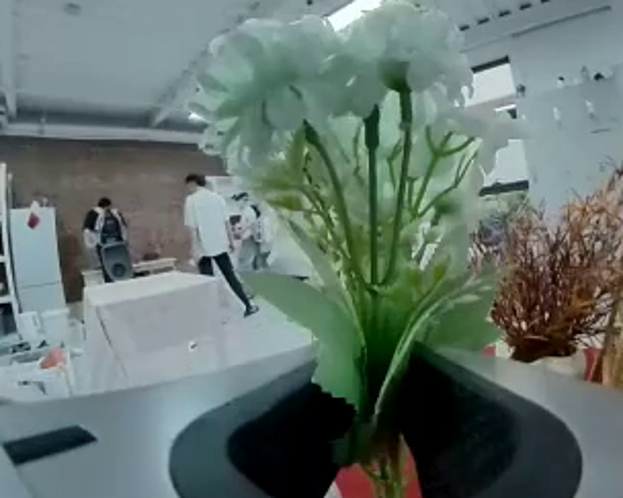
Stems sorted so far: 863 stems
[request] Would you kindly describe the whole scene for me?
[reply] A bunch of pale white flowers with green stems and leaves stands close to the camera, between the dark jaws of a gripper. Behind it is a bright room with a brown wall, a table with a white covering and a few people, and there are reddish-brown dried plants on the right.
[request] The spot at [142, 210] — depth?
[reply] In this image, the depth of the spot at [142, 210] is roughly 14.3 ft.
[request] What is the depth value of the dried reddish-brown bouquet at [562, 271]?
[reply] The camera is separated from the dried reddish-brown bouquet at [562, 271] by 0.7 ft.
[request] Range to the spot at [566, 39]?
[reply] In this image, the depth of the spot at [566, 39] is roughly 6.1 ft.
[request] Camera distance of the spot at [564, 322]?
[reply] The depth of the spot at [564, 322] is 0.8 ft.
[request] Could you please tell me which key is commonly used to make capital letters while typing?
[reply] The Shift key
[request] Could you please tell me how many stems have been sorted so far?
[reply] 863 stems
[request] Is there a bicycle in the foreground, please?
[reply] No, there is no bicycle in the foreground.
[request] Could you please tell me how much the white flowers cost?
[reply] Sorry, the photo can't show that.
